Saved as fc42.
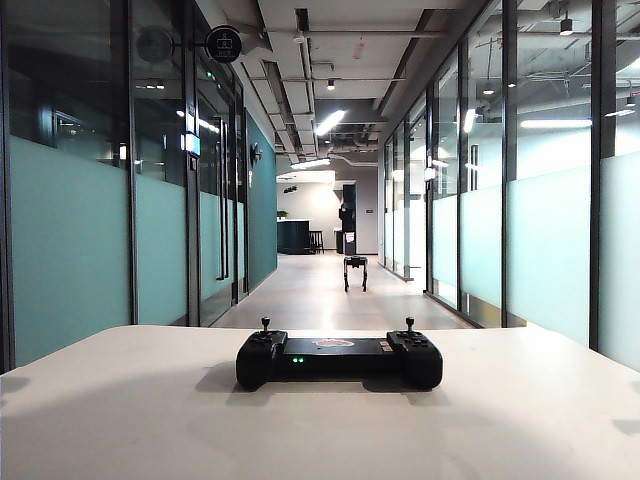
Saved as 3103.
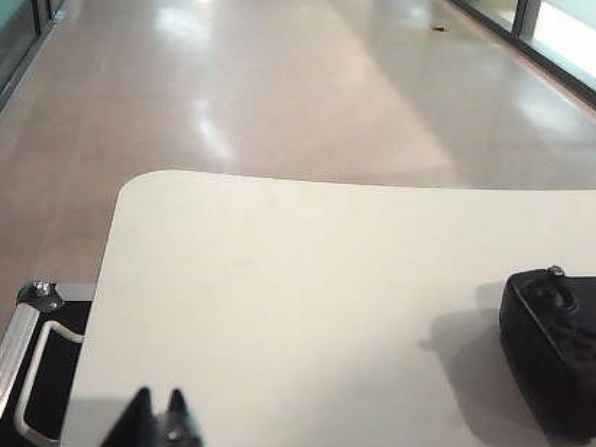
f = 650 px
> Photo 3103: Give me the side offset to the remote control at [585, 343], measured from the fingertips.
Right by 209 mm
